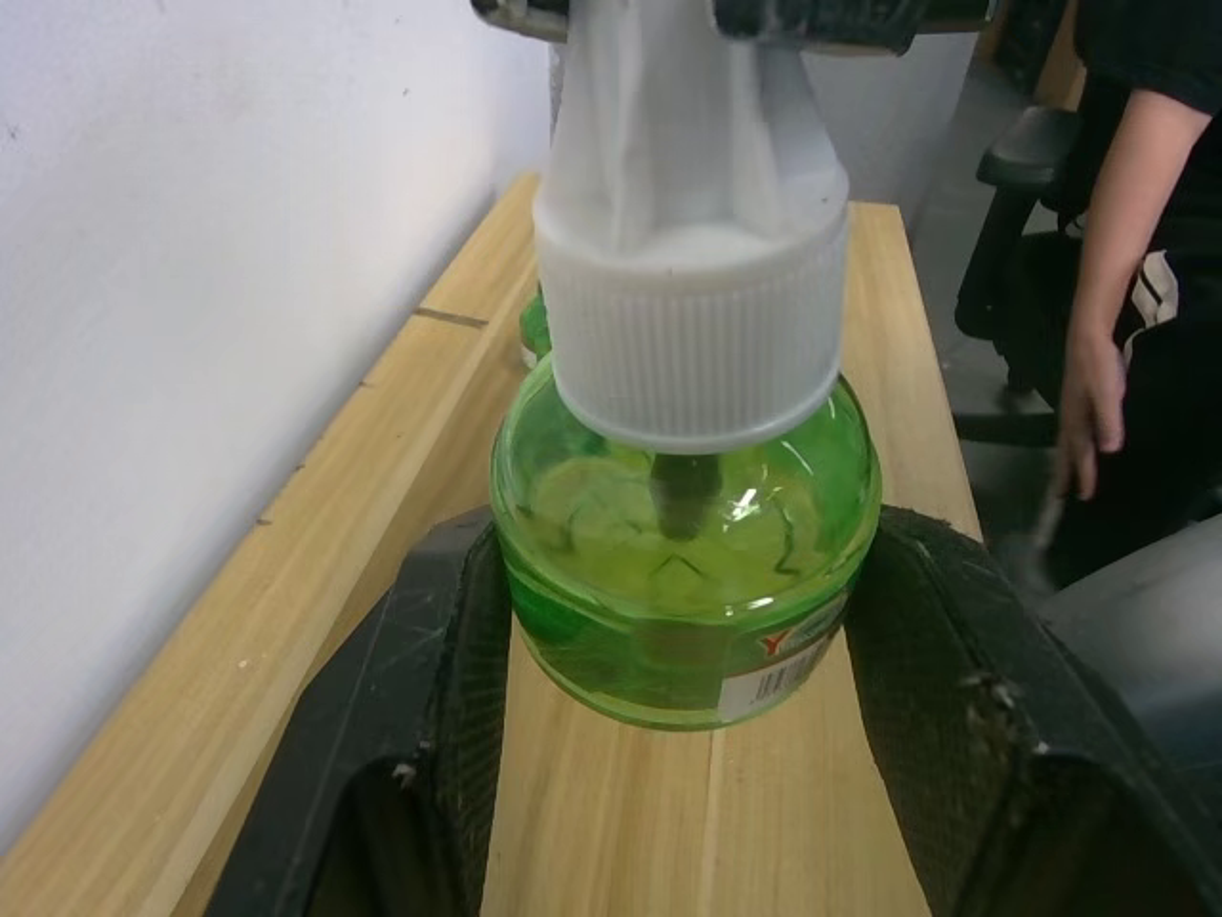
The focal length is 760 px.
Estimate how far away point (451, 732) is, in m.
0.062
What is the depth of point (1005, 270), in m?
0.883
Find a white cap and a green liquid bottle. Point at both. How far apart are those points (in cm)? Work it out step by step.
White cap: at (694, 199), depth ≈ 5.6 cm
Green liquid bottle: at (697, 597), depth ≈ 7.3 cm
Gap across the image ≈ 3.3 cm
Depth gap = 7.3 - 5.6 = 1.7 cm
Distance = sqrt(gap across the image^2 + depth gap^2) = sqrt(3.3^2 + 1.7^2) = 3.7 cm
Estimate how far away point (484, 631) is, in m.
0.077
